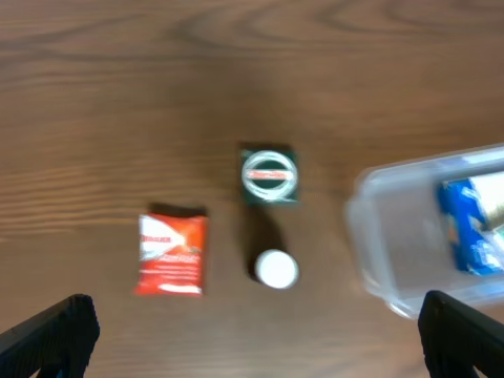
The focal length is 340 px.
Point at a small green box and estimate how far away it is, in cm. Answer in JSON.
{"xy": [269, 173], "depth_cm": 38.6}
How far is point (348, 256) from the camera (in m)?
0.393
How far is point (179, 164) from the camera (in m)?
0.417
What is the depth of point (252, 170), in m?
0.387
